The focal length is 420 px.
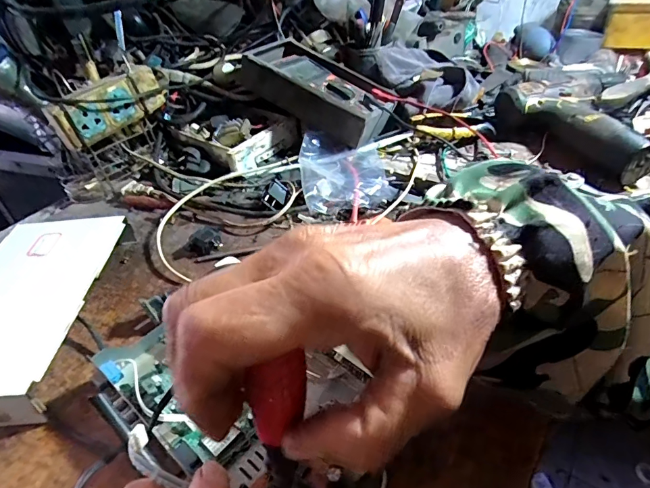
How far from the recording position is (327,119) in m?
0.56

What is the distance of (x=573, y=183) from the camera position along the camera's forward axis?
46.3cm

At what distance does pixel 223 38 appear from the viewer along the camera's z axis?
819mm

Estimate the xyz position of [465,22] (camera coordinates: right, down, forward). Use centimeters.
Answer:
(30.6, -48.0, 90.5)

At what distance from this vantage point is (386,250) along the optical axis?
0.15 m

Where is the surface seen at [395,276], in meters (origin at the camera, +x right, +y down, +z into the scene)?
(0.024, 0.011, 0.142)

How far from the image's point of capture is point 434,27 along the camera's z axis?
788mm

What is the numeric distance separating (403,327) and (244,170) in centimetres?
47.5

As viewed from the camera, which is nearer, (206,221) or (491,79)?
(206,221)

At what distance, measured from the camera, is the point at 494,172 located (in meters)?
0.21

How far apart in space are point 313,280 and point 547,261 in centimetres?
10.3

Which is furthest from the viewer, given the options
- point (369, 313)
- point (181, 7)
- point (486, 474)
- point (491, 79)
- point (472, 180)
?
point (181, 7)

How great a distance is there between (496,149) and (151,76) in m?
0.46

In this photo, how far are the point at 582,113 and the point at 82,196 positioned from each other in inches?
25.68

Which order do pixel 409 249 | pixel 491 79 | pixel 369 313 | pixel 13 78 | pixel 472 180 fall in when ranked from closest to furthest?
1. pixel 369 313
2. pixel 409 249
3. pixel 472 180
4. pixel 13 78
5. pixel 491 79

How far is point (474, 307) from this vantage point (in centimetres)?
15.8

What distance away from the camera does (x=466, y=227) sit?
17.5 centimetres

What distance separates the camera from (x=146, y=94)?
54.3cm

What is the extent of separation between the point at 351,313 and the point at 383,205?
0.38m

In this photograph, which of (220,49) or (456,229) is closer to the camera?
(456,229)

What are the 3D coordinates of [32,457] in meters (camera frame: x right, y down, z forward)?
(-0.214, 0.156, 0.305)

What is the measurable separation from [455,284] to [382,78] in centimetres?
53.0

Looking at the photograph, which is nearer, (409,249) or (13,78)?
(409,249)
